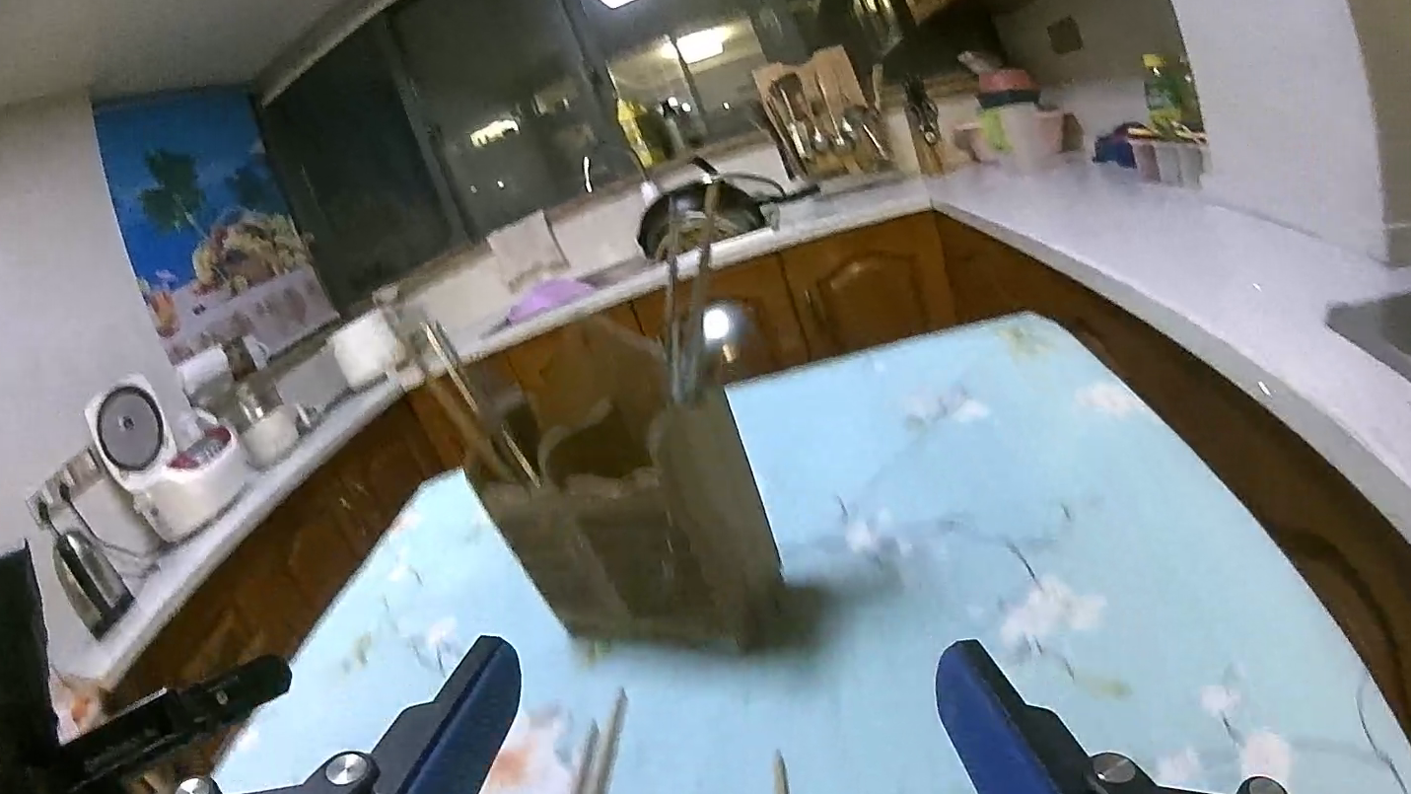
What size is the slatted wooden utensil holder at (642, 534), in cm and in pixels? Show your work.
Physical span ≈ 18.9 cm
Opposite edges: (549, 366), (727, 639)
Apparent span = √((727 − 549)² + (639 − 366)²) = 326 px
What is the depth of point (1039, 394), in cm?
43.4
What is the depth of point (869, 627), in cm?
30.6
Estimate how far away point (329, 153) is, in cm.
179.9
